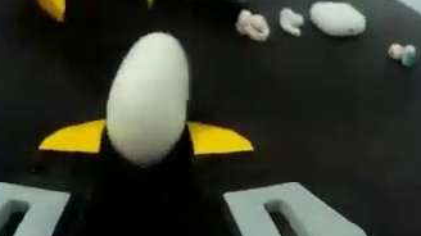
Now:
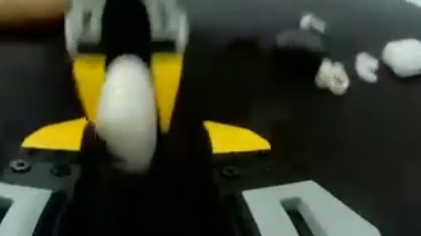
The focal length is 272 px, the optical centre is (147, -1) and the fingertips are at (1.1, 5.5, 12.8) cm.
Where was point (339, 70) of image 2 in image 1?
[259, 20]
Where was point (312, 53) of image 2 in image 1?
[234, 2]
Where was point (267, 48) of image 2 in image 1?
out of view
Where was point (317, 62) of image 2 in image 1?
[237, 10]
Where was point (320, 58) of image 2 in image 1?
[241, 7]
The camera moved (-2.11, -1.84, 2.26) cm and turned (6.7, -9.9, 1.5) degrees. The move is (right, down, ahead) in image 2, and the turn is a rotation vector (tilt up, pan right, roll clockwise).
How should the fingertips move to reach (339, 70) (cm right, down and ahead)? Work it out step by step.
In image 1: (259, 20)
Lens distortion: too large to triangulate
Depth ≈ 17.0 cm
Right of the camera ≈ 15.1 cm
Down from the camera ≈ 5.6 cm
From the fingertips = (right, down, depth) - fingertips = (15.1, 5.6, 17.0) - (1.1, 5.5, 12.8) = (14.0, 0.1, 4.2) cm
Is that point where the fingertips would close? no
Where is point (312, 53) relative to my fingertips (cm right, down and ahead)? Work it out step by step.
In image 1: (234, 2)
Lens distortion: too large to triangulate
Depth ≈ 19.6 cm
Right of the camera ≈ 13.9 cm
Down from the camera ≈ 4.6 cm
From the fingertips = (right, down, depth) - fingertips = (13.9, 4.6, 19.6) - (1.1, 5.5, 12.8) = (12.8, -0.9, 6.8) cm
Is that point where the fingertips would close? no
